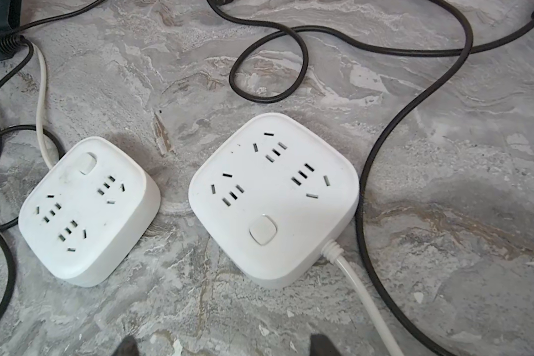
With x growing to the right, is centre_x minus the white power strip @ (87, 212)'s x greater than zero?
Yes
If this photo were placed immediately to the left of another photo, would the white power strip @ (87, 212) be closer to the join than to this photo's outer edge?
No
